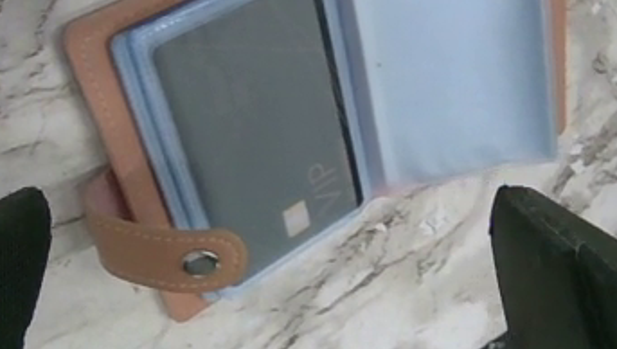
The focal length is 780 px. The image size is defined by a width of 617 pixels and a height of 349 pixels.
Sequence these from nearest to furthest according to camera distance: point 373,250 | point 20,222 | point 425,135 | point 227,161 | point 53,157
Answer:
point 20,222 < point 53,157 < point 227,161 < point 425,135 < point 373,250

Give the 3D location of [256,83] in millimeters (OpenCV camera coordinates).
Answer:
(-15, -26, 218)

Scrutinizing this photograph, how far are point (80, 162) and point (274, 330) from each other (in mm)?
105

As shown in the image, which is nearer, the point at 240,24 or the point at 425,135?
the point at 240,24

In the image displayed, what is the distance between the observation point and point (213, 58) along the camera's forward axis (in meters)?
0.21

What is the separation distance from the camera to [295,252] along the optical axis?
0.25 metres

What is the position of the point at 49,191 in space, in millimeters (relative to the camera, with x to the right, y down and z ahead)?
(-68, 4, 206)

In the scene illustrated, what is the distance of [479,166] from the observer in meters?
0.27

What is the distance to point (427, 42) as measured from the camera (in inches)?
9.37

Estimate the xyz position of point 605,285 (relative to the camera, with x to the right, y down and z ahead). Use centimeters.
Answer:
(3.7, 1.4, 9.8)

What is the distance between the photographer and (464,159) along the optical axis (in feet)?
0.87

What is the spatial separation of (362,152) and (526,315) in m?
0.13

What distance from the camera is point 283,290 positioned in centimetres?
27.6

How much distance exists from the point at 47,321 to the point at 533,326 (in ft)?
0.48

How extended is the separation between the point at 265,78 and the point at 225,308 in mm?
85

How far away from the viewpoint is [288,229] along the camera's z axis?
24.8 centimetres

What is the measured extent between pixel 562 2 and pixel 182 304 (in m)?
0.15

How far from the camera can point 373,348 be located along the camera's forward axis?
1.057 ft

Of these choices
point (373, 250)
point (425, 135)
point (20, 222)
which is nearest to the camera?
point (20, 222)

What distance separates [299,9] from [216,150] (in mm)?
46

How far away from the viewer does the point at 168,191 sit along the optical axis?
0.706 feet

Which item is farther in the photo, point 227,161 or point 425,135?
point 425,135
